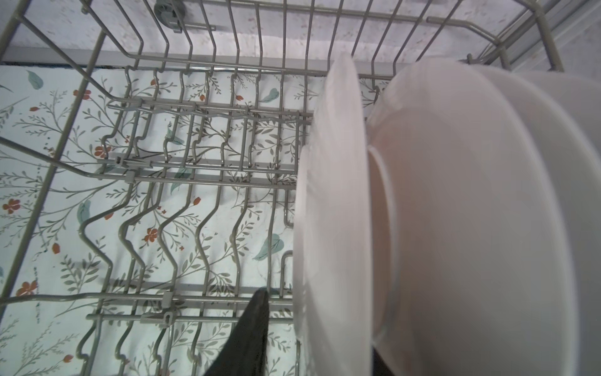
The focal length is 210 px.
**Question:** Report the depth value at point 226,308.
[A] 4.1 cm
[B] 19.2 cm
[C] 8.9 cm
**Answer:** B

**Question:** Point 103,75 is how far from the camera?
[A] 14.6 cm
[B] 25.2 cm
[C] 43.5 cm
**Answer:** B

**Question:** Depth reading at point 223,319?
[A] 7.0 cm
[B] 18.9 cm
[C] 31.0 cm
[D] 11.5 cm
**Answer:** B

